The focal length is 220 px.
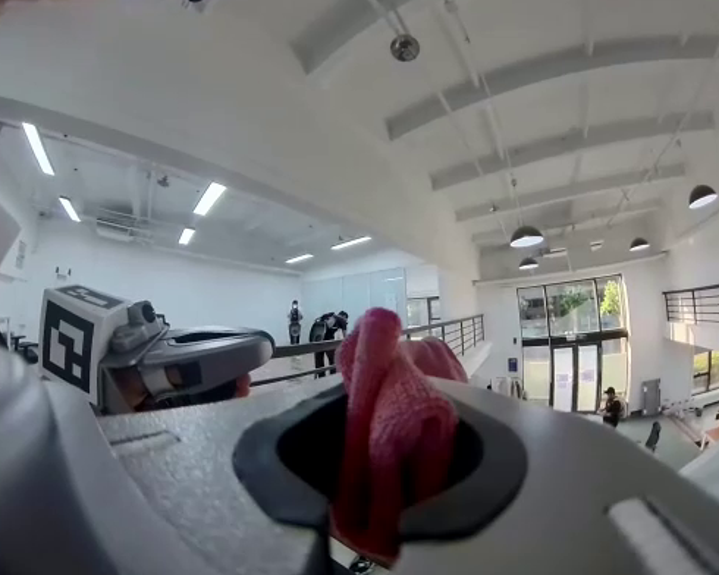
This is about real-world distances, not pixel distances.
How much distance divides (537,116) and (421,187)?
84.69 inches

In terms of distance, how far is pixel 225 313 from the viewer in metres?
5.746

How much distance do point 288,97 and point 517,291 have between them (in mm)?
7407

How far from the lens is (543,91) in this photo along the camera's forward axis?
155.6 centimetres

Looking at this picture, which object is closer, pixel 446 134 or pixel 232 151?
pixel 232 151

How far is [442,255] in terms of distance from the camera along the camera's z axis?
4.004 meters

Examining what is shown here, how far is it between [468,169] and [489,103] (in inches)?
55.36

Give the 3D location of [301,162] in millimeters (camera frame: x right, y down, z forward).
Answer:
(-501, -1026, 1657)

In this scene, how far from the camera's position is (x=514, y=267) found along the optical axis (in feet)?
19.349

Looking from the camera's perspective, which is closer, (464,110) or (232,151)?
(232,151)

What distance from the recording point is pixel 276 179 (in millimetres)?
1485

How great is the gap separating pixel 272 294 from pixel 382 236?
17.150 feet

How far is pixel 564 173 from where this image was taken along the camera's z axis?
9.142ft

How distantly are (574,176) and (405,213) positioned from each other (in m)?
3.558

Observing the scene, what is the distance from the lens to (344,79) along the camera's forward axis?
1862mm

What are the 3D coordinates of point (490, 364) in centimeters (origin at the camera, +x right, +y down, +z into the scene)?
(413.4, 256.4, 626.6)

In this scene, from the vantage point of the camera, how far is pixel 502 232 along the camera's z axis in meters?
5.340

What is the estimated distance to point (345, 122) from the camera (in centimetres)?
210.8

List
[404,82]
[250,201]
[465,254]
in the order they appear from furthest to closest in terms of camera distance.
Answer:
[465,254]
[250,201]
[404,82]

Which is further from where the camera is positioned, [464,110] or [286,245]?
[286,245]

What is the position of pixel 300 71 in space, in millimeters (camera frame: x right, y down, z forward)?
(-643, -2064, 1569)

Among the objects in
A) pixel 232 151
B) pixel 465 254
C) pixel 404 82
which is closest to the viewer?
pixel 232 151

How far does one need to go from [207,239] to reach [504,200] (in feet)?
24.045
